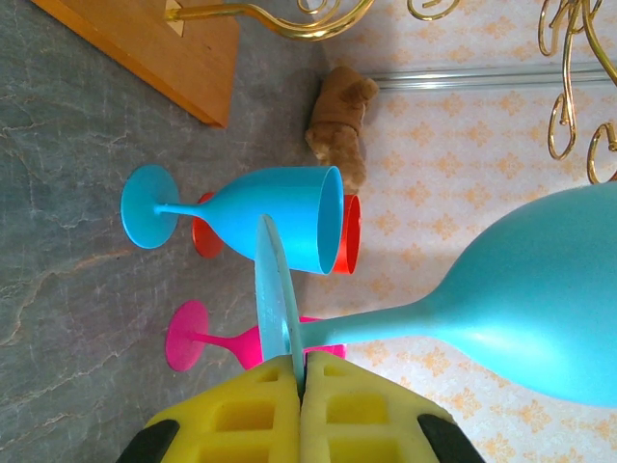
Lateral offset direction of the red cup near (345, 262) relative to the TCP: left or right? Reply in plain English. Looks like right.
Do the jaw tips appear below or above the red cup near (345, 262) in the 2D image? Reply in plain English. The jaw tips appear below the red cup near (345, 262) in the 2D image.
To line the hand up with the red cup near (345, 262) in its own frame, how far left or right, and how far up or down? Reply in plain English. Move the gripper 3.5 cm right and 11.1 cm down.
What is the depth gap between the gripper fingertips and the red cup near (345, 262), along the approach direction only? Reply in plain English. About 24.3 cm.
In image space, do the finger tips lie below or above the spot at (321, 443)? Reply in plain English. The finger tips appear above the spot at (321, 443) in the 2D image.
